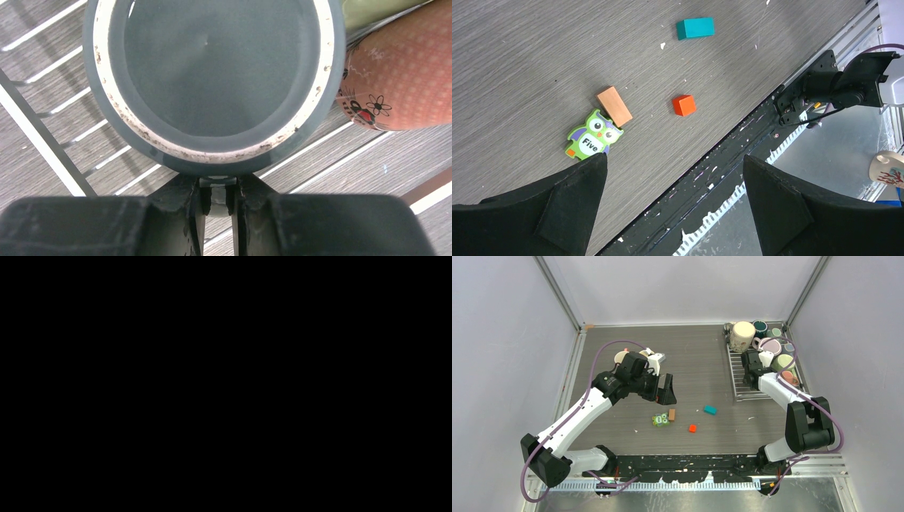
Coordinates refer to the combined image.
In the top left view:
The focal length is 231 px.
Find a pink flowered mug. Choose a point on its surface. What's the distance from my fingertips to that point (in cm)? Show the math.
Where the fingertips would meet: pixel (218, 158), depth ≈ 14.9 cm
Pink flowered mug: pixel (394, 80), depth ≈ 11.2 cm
Ahead = object depth - fingertip depth = 11.2 - 14.9 = -3.7 cm
Right of the fingertips ≈ 8.7 cm
Down from the fingertips ≈ -4.3 cm
Total distance = √(ahead² + right² + down²) = √((-3.7)² + 8.7² + (-4.3)²) = 10.4 cm
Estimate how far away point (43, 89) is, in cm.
19.1
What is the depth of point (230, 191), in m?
0.11
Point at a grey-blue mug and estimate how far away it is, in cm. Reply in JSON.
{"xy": [213, 69], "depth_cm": 9.5}
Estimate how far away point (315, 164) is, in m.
0.22
